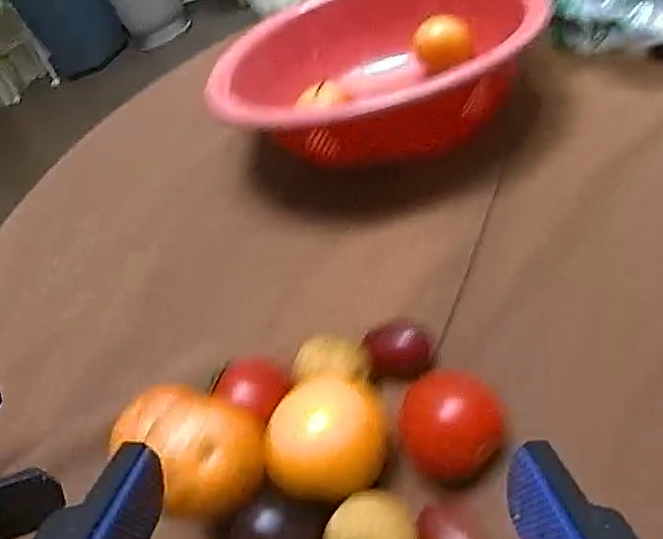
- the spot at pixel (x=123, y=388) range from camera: 25.5 centimetres
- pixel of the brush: not in the image
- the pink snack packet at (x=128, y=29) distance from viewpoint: not found
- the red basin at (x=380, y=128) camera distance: 26.0 centimetres
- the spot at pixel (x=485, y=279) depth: 22.9 centimetres
